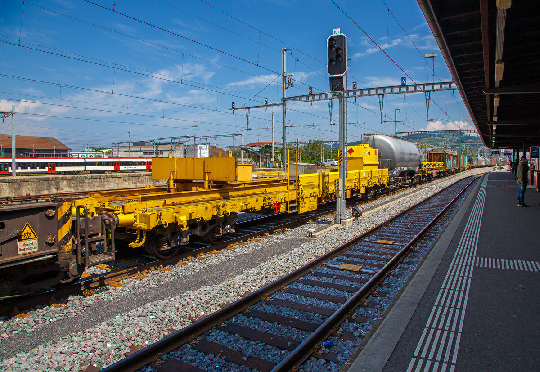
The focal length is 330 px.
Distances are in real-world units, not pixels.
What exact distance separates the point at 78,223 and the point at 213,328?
8.05ft

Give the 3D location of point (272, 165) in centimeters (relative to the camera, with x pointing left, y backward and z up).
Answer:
(-22, -3494, 222)

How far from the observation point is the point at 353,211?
35.9 feet

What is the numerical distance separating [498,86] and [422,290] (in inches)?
332

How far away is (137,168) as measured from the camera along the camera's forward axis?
37438mm

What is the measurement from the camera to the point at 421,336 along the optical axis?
11.8ft

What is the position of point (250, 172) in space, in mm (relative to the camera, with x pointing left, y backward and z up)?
(591, -10070, 431)

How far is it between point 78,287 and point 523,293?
6588 mm

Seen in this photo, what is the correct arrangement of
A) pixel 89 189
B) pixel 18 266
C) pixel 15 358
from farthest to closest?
pixel 89 189
pixel 18 266
pixel 15 358

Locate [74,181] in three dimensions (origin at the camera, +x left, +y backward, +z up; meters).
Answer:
(8.72, -14.58, 0.22)

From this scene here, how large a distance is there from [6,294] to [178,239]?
298 centimetres

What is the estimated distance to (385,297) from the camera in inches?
192

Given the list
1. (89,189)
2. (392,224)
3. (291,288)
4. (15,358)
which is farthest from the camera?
(89,189)

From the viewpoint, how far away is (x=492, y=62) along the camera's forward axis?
343 inches

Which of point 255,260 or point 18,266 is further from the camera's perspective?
point 255,260

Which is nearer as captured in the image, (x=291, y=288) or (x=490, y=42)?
(x=291, y=288)

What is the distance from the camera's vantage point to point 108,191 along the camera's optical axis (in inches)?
296

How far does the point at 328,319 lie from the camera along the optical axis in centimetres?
394

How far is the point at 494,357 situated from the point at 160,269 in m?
5.10

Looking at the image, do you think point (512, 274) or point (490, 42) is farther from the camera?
point (490, 42)

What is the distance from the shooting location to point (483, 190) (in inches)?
813

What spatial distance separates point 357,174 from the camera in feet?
45.3

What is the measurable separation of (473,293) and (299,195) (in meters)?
5.68
